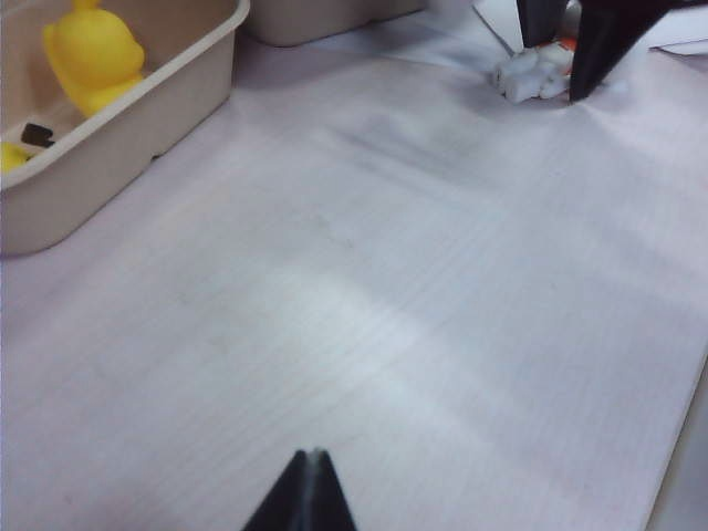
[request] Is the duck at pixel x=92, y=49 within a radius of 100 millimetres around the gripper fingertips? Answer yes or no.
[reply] No
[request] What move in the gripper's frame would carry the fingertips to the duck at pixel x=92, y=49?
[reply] 115 millimetres left, 55 millimetres up and 181 millimetres forward
